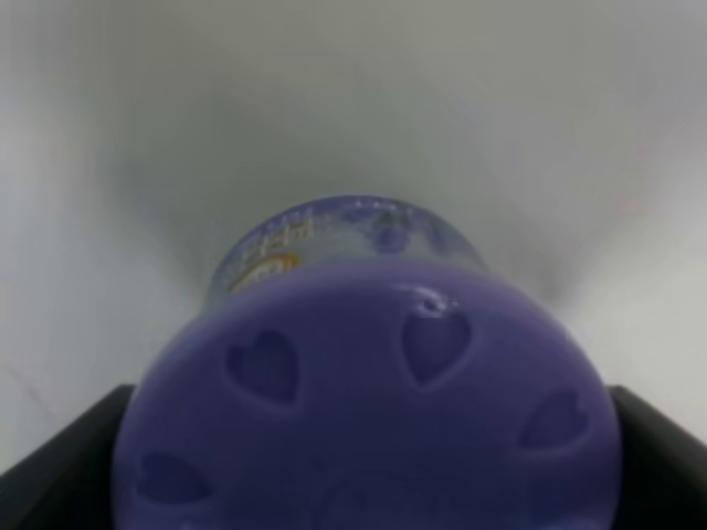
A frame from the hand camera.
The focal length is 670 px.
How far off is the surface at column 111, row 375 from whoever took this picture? 16.3 cm from the camera.
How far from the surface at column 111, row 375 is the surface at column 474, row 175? My estimate is 9.8 cm.
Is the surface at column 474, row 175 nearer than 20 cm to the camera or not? yep
